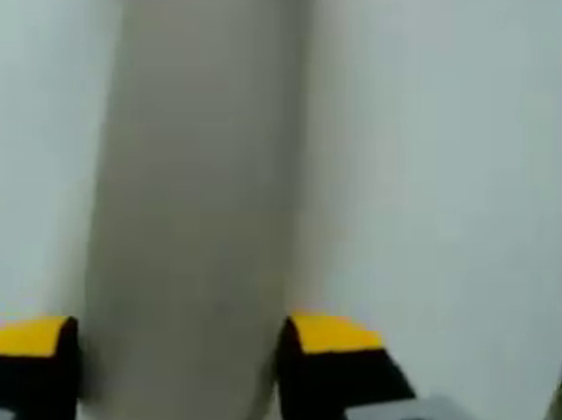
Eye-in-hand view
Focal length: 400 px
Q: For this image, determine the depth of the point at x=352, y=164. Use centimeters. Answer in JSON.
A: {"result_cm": 14.5}
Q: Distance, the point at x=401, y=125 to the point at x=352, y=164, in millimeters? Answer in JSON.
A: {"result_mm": 28}
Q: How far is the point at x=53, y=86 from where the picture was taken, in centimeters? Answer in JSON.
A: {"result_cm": 11.4}
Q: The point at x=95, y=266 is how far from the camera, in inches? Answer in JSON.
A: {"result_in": 3.7}
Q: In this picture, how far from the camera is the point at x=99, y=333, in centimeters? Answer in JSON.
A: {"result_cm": 9.1}
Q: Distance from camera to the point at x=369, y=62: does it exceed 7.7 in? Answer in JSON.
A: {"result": false}
